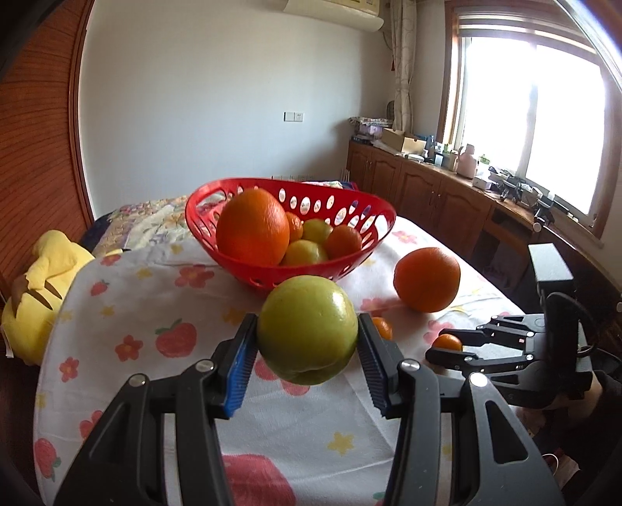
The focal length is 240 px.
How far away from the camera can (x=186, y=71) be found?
124.3cm

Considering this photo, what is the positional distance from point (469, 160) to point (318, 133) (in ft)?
4.364

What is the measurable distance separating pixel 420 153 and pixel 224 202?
5.807 ft

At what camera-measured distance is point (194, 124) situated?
1.540 metres

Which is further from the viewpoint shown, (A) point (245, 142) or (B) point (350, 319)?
(A) point (245, 142)

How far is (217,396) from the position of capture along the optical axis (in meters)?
0.065

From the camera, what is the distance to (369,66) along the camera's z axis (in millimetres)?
1714

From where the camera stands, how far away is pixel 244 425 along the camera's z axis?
0.152 meters

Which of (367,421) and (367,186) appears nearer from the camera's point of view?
(367,421)

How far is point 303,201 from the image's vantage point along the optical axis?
37.9 cm

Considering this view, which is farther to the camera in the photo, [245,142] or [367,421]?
[245,142]

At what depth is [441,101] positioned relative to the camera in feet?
4.667

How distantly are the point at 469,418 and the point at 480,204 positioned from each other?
140.2 centimetres

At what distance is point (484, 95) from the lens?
3.819 ft

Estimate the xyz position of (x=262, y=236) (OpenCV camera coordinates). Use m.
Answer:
(-0.044, -0.020, 0.220)

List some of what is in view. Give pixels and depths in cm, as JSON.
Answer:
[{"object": "green apple", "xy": [307, 329], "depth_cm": 9.3}, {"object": "red basket", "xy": [233, 269], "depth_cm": 20.6}]

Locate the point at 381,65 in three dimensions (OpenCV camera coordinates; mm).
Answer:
(714, -1921, 1731)

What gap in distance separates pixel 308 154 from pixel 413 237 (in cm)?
188.6
